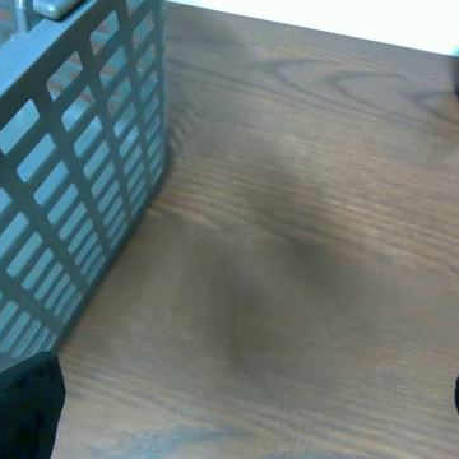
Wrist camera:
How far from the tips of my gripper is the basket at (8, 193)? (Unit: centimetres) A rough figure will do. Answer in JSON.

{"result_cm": 16}

